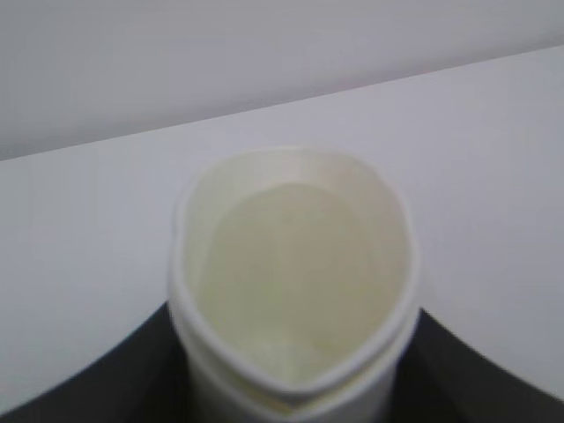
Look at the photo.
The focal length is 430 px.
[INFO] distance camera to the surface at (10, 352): 16.3 centimeters
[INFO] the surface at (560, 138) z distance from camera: 29.7 centimeters
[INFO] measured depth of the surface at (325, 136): 31.1 centimeters
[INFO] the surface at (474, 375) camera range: 7.1 centimeters
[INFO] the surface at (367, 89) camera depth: 38.4 centimeters
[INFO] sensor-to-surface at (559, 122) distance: 31.8 centimeters
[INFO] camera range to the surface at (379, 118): 33.2 centimeters
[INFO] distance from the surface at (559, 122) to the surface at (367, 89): 14.7 centimeters
